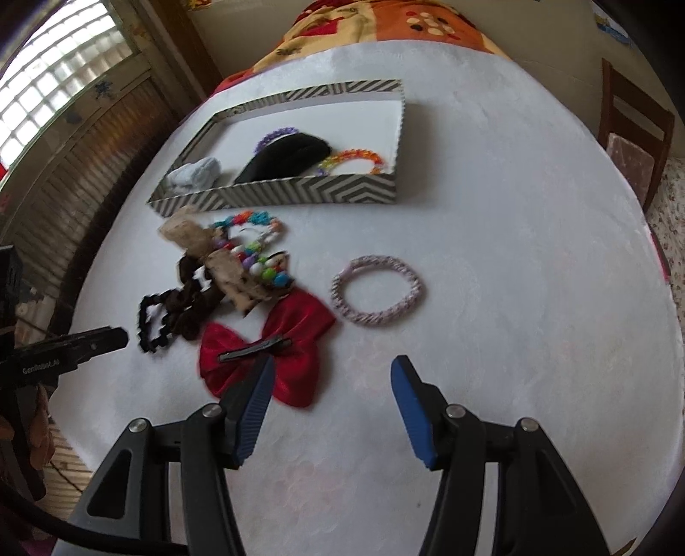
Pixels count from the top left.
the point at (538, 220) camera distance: 177 mm
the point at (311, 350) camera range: 169 mm
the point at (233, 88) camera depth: 400 mm
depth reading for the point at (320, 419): 159 mm
